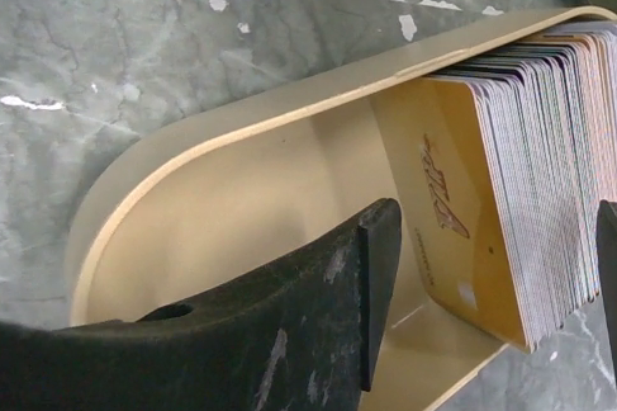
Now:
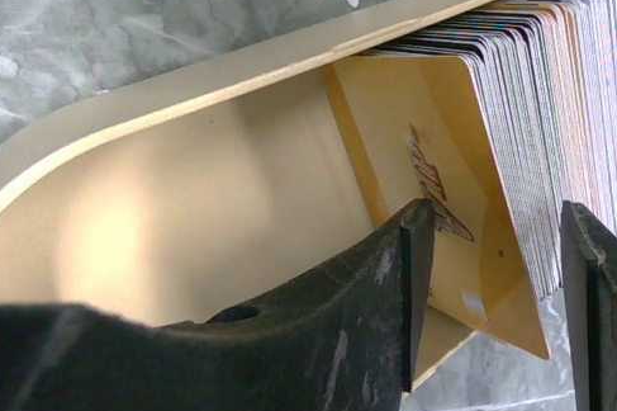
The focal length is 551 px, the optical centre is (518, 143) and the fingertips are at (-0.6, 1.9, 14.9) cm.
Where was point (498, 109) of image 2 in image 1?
[534, 124]
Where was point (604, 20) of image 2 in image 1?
out of view
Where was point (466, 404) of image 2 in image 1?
out of view
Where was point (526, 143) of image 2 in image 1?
[562, 157]
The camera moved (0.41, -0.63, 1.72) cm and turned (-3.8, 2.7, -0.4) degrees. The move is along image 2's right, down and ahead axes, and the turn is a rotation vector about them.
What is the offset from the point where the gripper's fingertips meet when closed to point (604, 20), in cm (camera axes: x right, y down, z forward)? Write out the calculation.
Same point in image 1: out of view, so can't triangulate
Depth by eye ≈ 16.4 cm
Right of the camera = (x - centre x) × depth / focal length = (604 - 518) × 16.4 / 551 = 2.6 cm
Down from the camera = (y - centre y) × depth / focal length = (20 - 143) × 16.4 / 551 = -3.7 cm
Offset = (right, down, depth) - fingertips = (2.6, -3.7, 16.4) - (-0.6, 1.9, 14.9) = (3.2, -5.6, 1.5) cm
Would the fingertips close on that exact spot? no
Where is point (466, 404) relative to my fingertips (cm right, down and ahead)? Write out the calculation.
Same point in image 1: out of view, so can't triangulate
Depth by eye ≈ 24.6 cm
Right of the camera = (x - centre x) × depth / focal length = (466 - 518) × 24.6 / 551 = -2.3 cm
Down from the camera = (y - centre y) × depth / focal length = (404 - 143) × 24.6 / 551 = 11.7 cm
Offset = (right, down, depth) - fingertips = (-2.3, 11.7, 24.6) - (-0.6, 1.9, 14.9) = (-1.7, 9.8, 9.7) cm
Would the fingertips close on that exact spot? no
